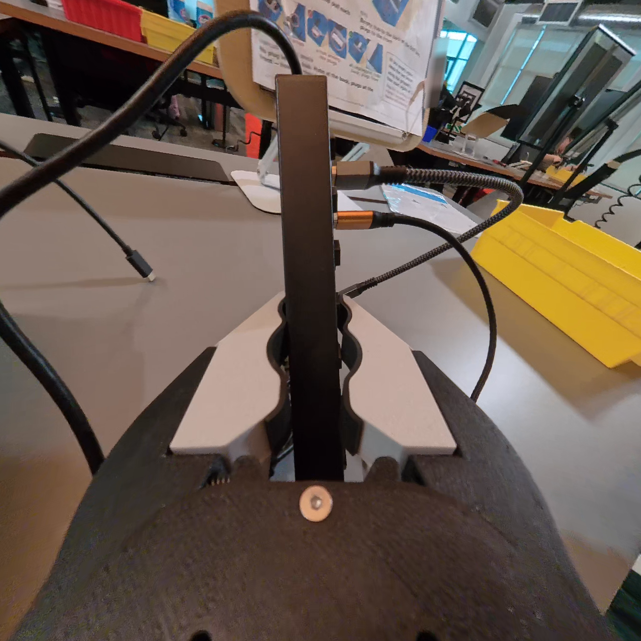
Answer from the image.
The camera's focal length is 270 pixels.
How far is point column 602, row 336 from where the picture was taken?
A) 706 mm
B) 349 mm
B)
How much distance separates the camera from point column 600, row 130?
A) 759 mm
B) 1179 mm
B)
Straight-line distance, point column 600, row 130 to point column 33, row 427?
A) 921 mm
B) 1942 mm
B)
How much farther into the scene does point column 411, row 3 lie than point column 435, row 470?
A) 502 mm
B) 300 mm
B)
